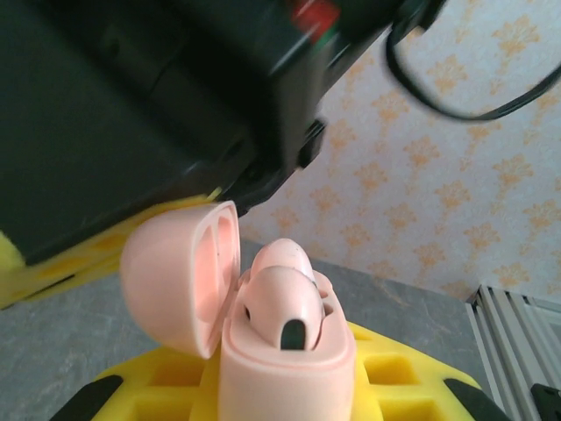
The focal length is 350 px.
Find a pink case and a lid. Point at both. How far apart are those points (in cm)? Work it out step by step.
Pink case: pixel (188, 296), depth ≈ 5.3 cm
Lid: pixel (180, 259), depth ≈ 5.3 cm
Offset across the image ≈ 0.6 cm
Depth offset = 5.3 - 5.3 = 0.0 cm
Total distance = √(offset across the image² + depth offset²) = √(0.6² + 0.0²) = 0.6 cm
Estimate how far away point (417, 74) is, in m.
0.534
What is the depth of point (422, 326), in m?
0.519
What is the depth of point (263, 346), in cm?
5.2
